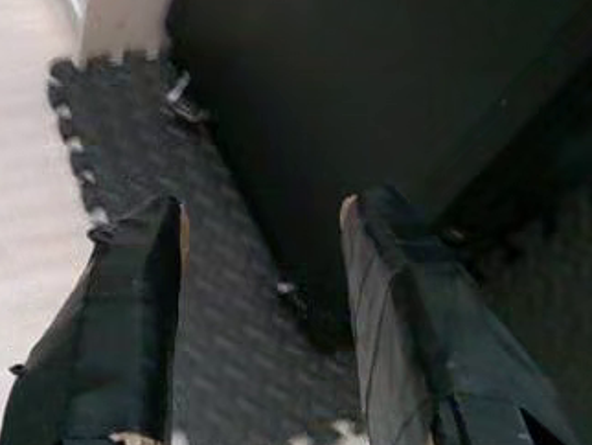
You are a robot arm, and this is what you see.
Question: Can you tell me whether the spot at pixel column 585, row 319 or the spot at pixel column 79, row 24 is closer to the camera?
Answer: spot at pixel column 585, row 319

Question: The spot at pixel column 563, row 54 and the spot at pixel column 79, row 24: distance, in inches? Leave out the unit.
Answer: 24.0

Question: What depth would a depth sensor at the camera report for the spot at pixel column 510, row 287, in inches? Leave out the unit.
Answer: 28.9

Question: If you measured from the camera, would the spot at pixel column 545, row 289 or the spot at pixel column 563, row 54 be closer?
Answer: spot at pixel column 563, row 54

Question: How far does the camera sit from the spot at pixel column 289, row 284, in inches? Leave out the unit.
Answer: 32.9

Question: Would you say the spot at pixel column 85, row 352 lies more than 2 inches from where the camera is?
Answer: yep

